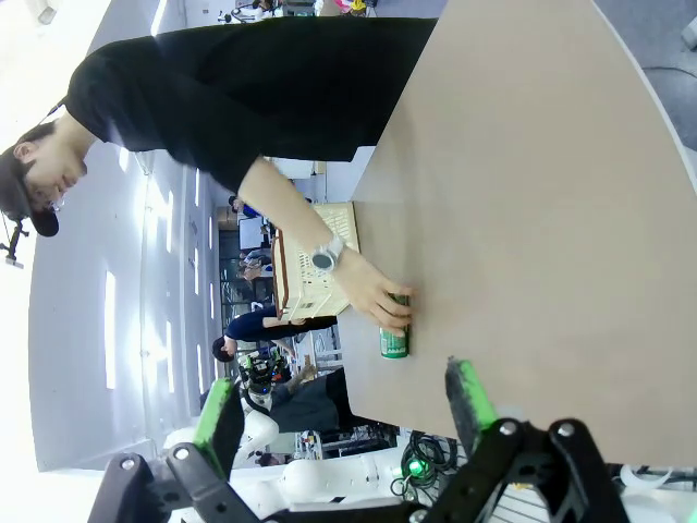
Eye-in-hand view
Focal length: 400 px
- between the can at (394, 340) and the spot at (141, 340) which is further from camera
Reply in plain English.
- That's the spot at (141, 340).
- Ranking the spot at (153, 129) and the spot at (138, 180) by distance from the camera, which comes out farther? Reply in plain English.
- The spot at (138, 180), it's more distant.
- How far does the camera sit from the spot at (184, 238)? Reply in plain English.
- About 460 cm.
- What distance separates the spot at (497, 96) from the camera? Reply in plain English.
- I'd estimate 41 cm.
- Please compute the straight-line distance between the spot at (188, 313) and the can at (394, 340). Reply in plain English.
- Estimated: 442 cm.
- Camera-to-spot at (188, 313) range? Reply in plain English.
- It's roughly 456 cm from the lens.
